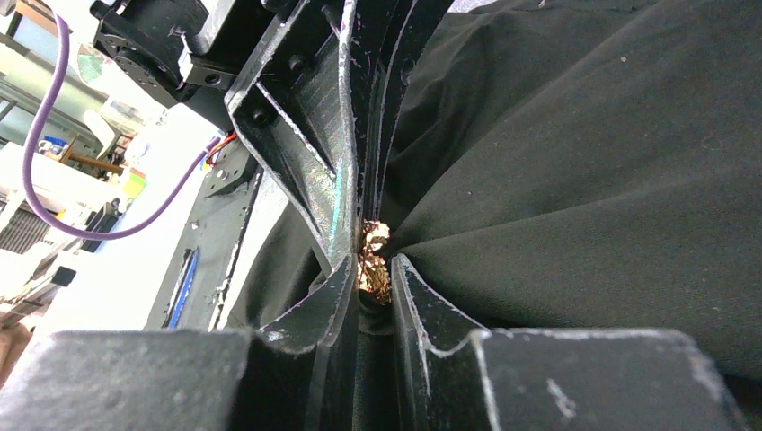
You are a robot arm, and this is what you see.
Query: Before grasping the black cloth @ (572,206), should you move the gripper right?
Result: Yes
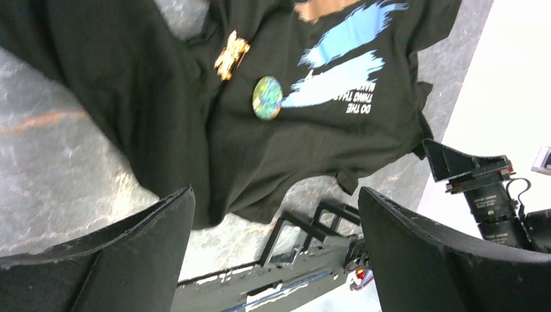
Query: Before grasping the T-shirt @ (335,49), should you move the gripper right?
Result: Yes
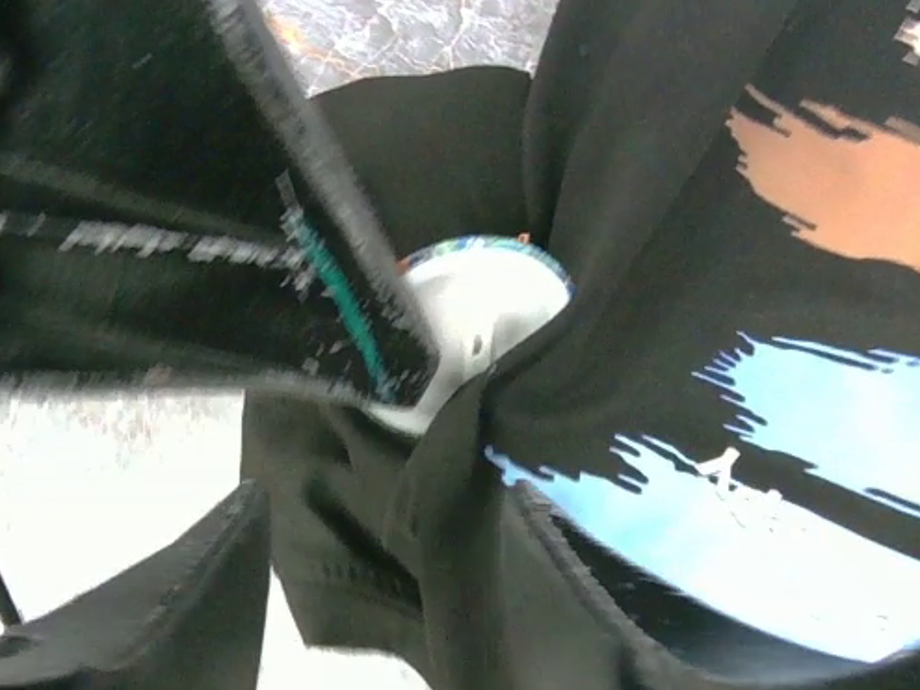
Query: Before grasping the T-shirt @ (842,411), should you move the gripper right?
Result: Yes
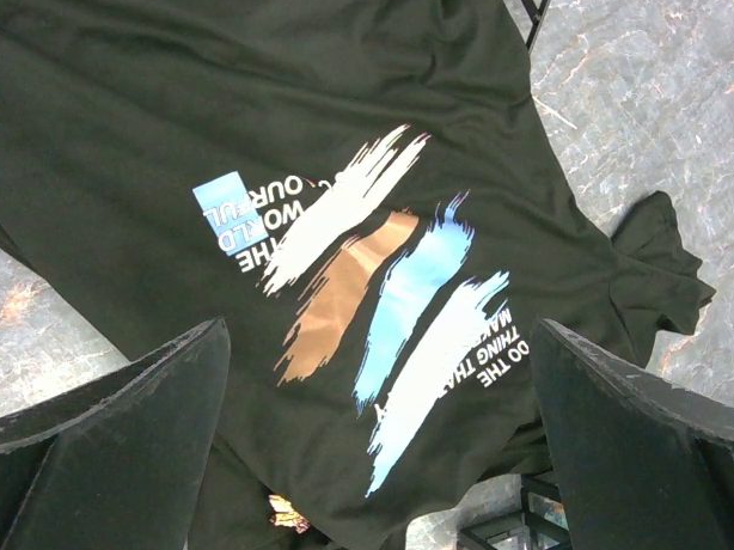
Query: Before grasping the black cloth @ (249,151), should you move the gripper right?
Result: No
